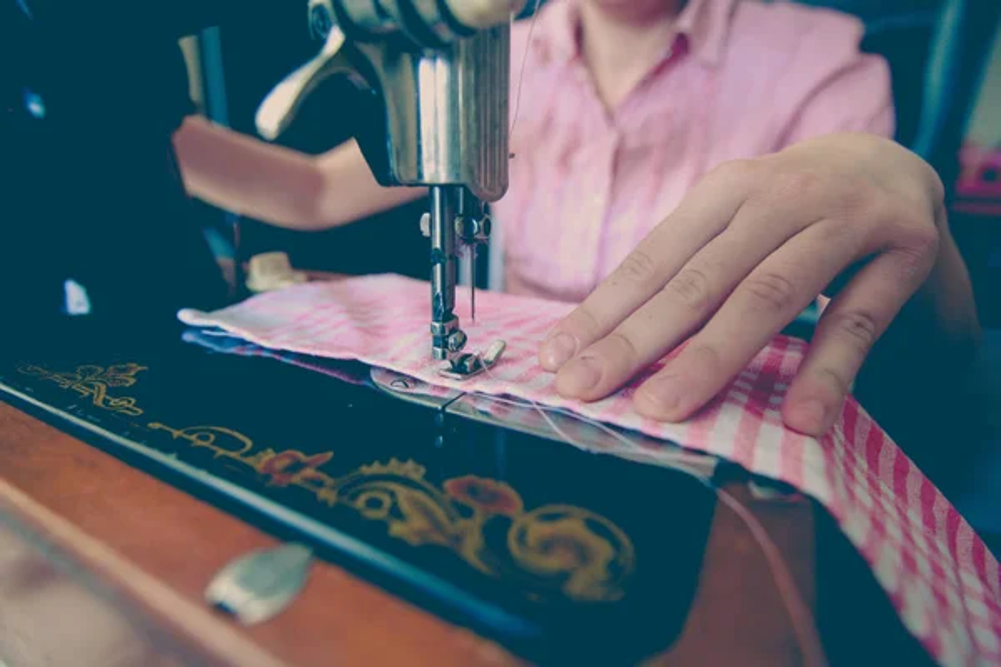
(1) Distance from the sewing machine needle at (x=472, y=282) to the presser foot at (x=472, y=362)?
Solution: Approximately 0.031 m.
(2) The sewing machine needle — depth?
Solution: Its depth is about 0.210 m.
